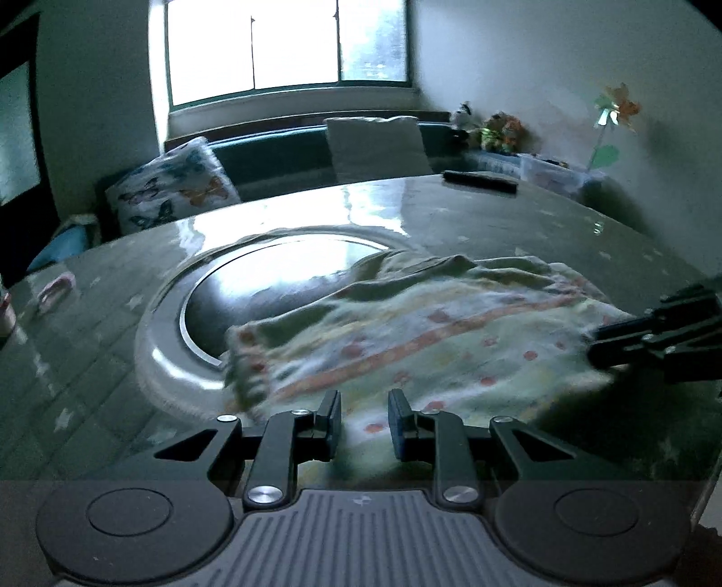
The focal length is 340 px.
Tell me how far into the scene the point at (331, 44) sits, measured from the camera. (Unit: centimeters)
About 209 cm.
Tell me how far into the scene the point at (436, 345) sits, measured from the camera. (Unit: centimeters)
About 21 cm.
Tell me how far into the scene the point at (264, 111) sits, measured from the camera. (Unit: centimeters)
About 211 cm.
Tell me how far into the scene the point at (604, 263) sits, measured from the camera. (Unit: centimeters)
About 35 cm.
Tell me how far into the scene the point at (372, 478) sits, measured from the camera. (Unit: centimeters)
About 13 cm.
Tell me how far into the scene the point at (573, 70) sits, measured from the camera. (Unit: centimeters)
About 117 cm.
